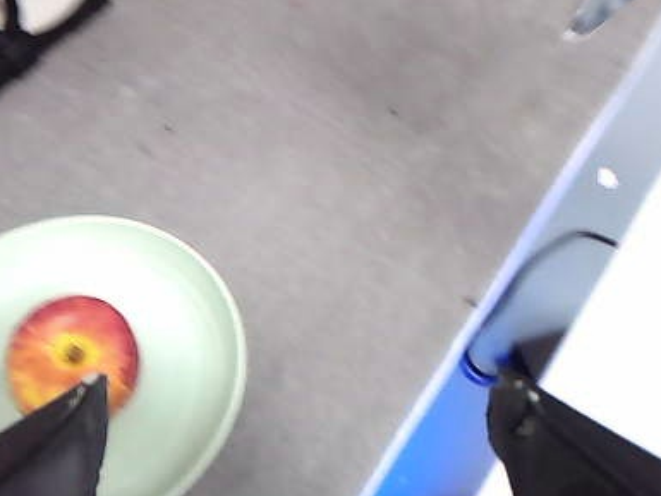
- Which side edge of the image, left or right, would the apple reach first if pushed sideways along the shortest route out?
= left
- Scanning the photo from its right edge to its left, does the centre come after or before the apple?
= before
